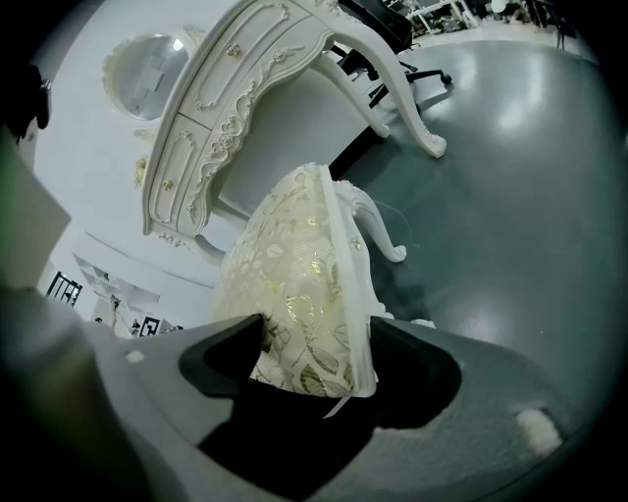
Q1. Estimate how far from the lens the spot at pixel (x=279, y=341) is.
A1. Looks like 3.3 in.

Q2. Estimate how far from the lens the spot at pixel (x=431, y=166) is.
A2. Looks like 17.4 in.

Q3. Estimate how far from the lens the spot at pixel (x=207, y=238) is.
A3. Looks like 37.3 in.

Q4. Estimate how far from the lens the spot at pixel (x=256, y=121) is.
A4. Looks like 20.0 in.

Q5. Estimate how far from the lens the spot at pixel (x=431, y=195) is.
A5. Looks like 16.5 in.

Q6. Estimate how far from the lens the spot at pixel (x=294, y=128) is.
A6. Looks like 25.3 in.

